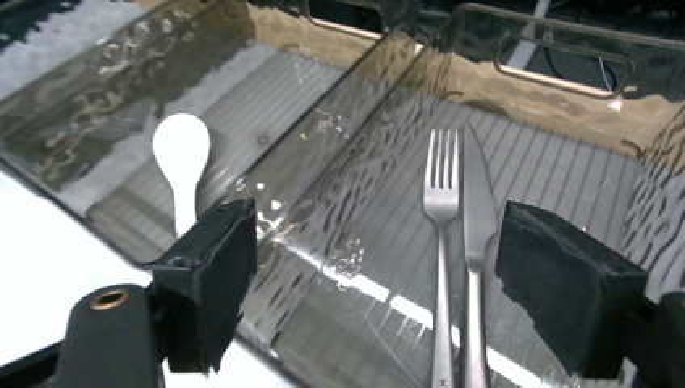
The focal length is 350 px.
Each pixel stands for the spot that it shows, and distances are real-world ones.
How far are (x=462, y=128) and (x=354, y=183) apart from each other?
118 millimetres

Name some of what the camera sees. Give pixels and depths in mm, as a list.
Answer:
- metal fork (441, 210): 235 mm

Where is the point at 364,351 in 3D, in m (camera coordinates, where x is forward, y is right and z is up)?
(0.191, 0.012, -0.086)

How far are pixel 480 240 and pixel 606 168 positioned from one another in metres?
0.110

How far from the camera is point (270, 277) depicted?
0.547ft

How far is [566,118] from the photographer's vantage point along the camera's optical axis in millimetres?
262

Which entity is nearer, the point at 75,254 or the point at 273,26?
the point at 75,254

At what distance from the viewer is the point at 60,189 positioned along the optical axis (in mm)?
284

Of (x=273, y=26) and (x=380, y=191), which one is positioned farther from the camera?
(x=273, y=26)

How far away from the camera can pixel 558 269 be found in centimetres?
7.5

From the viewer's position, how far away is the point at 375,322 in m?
0.199

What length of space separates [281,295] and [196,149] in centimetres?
14.7

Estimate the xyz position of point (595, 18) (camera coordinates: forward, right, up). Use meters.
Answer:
(1.470, 1.068, 0.739)

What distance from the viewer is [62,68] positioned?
248 millimetres

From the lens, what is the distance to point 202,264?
2.53 inches

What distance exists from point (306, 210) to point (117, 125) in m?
0.224

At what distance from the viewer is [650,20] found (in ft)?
4.627

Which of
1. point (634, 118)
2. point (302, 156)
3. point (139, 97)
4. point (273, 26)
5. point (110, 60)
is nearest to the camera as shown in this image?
point (302, 156)
